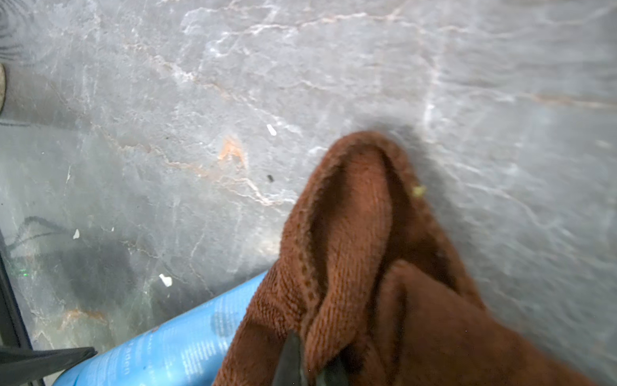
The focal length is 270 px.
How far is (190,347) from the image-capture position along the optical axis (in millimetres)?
110

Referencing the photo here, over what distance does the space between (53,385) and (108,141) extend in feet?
0.45

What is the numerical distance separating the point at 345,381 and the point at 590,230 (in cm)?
7.4

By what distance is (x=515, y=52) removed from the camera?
3.02 inches

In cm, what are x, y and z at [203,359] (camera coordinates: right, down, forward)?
(-4.2, 6.1, 10.7)

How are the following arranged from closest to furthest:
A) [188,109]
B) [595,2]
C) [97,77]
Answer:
[595,2] → [188,109] → [97,77]

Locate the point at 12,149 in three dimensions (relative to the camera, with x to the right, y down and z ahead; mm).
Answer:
(-324, -45, 290)

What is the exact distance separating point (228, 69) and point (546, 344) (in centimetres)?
15.6

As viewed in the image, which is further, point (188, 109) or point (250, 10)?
point (188, 109)

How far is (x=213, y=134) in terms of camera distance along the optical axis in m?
0.14

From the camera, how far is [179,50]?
0.497ft

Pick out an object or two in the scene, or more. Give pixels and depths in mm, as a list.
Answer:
- tube [150,357]: 117 mm
- cloth [389,300]: 76 mm

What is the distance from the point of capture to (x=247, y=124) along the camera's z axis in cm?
12.7

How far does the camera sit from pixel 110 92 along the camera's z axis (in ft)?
0.62

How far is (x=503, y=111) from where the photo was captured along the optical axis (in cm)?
7.8

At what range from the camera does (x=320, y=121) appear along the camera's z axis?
0.353ft

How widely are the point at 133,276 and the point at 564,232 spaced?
0.697 ft

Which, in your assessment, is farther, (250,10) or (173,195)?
(173,195)
